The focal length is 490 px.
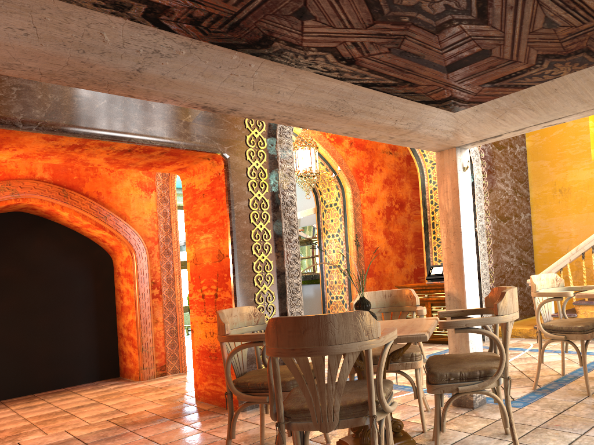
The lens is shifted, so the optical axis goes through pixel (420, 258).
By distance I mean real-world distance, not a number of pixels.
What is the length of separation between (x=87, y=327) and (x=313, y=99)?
21.6 ft

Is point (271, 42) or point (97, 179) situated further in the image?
point (97, 179)

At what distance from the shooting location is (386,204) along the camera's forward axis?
37.6ft

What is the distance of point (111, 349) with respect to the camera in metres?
7.84

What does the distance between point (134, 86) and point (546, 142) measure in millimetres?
8251

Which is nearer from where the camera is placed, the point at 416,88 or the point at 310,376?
the point at 310,376

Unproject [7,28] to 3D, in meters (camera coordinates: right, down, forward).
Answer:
(-1.69, -0.94, 2.02)

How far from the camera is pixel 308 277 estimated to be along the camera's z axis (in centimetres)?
1250

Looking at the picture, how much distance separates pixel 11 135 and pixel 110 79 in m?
2.31

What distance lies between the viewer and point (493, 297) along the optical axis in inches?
150

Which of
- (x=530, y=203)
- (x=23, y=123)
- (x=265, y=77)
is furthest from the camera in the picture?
(x=530, y=203)

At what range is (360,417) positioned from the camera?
8.90 feet

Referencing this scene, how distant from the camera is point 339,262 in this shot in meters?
10.8

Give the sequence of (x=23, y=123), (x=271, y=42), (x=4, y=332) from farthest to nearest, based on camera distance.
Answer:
(x=4, y=332) > (x=23, y=123) > (x=271, y=42)

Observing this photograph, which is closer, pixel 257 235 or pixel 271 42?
pixel 271 42

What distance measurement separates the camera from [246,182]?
5.35 meters

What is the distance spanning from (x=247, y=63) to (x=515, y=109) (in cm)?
201

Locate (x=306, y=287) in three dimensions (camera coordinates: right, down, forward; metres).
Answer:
(-2.80, 0.75, 12.67)

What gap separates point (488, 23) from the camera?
2.46 meters

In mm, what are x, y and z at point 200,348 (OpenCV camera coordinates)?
(-2494, 1057, 5753)

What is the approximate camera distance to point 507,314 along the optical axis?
3.29 metres

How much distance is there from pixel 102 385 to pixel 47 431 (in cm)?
237

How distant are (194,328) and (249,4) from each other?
181 inches
